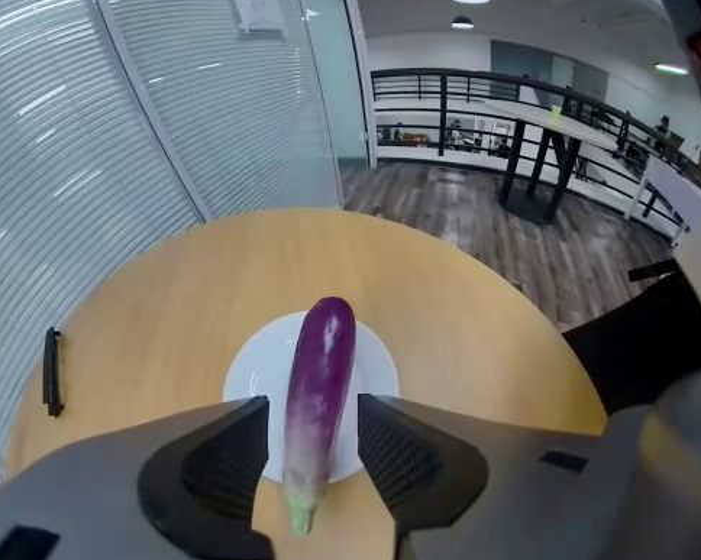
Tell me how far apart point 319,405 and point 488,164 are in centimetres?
272.4

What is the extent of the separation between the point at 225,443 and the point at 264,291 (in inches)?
8.93

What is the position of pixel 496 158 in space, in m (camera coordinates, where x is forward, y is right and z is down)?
(2.110, 1.630, -1.322)

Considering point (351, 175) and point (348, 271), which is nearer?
point (348, 271)

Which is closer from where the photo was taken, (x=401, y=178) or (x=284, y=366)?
(x=284, y=366)

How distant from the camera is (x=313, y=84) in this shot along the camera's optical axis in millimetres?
1055

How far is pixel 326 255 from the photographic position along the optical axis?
30.0 centimetres

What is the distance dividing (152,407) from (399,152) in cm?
278.1

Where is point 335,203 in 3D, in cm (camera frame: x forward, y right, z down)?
(165.2, -10.7, -59.3)

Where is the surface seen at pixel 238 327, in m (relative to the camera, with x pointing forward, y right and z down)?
(0.231, -0.130, 0.056)

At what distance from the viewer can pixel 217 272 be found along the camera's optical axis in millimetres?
302

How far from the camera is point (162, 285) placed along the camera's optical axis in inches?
11.71

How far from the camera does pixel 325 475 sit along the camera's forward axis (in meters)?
0.116

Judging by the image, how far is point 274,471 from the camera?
0.418 feet

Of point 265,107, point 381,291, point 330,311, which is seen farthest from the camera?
point 265,107

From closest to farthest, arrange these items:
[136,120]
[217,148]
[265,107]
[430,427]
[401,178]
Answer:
1. [430,427]
2. [136,120]
3. [217,148]
4. [265,107]
5. [401,178]

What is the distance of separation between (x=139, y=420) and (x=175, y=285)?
8.52 inches

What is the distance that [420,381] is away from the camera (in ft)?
0.596

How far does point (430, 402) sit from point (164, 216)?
784 millimetres

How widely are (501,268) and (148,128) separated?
5.615ft

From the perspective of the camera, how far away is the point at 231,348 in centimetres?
21.3

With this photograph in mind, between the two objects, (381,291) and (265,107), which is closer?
(381,291)

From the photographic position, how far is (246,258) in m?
0.316
